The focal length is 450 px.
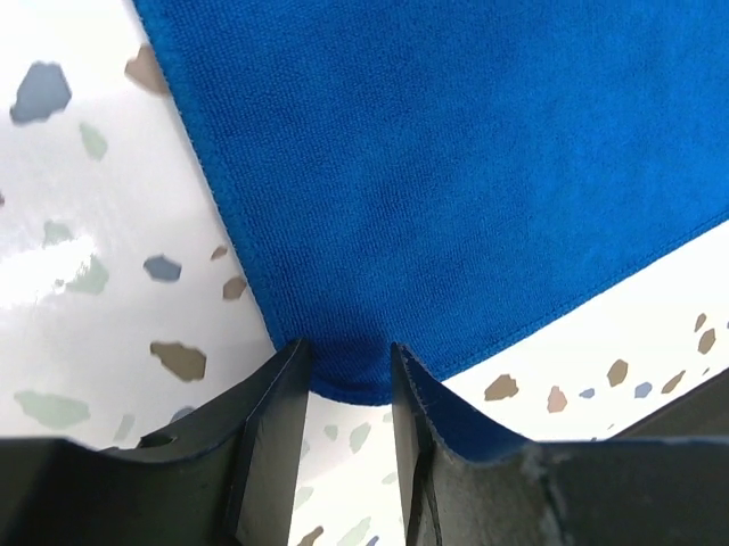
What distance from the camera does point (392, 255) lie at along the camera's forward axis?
0.488 feet

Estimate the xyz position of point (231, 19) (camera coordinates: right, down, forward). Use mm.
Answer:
(-34, -62, 107)

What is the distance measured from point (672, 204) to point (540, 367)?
0.09 m

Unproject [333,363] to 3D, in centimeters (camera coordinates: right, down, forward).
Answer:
(-1.4, 3.0, 15.6)

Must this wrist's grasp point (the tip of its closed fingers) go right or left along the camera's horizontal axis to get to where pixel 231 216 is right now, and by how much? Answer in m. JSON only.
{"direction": "left", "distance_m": 0.031}

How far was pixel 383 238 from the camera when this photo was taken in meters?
0.14

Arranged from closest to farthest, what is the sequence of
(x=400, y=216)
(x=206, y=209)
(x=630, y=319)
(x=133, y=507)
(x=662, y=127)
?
(x=133, y=507) → (x=206, y=209) → (x=400, y=216) → (x=662, y=127) → (x=630, y=319)

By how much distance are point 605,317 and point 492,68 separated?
0.13 m

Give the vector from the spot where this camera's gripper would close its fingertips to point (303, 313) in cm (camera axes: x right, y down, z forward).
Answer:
(-1.4, -1.2, -0.4)

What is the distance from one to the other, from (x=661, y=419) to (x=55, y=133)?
32.4 cm

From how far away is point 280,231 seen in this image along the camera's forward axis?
0.13 metres

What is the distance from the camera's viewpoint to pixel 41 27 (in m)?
0.10

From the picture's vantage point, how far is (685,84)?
168 millimetres

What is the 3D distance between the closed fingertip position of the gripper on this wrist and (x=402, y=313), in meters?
0.02

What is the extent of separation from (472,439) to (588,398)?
0.630 ft

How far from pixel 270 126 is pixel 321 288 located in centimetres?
5.2

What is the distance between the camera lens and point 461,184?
149 millimetres

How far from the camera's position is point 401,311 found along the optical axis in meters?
0.16

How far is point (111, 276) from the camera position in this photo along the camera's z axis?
0.12m

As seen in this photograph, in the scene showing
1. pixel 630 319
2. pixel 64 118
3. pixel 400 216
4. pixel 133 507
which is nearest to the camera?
pixel 133 507

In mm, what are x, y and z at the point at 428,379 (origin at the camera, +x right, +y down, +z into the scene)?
(14, 25, 107)

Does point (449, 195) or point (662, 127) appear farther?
point (662, 127)

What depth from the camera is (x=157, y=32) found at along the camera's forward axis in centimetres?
10.1

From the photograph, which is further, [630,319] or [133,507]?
[630,319]

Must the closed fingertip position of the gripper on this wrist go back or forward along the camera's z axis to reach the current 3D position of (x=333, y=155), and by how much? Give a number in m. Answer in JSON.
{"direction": "back", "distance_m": 0.019}

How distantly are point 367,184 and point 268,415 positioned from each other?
3.02 inches
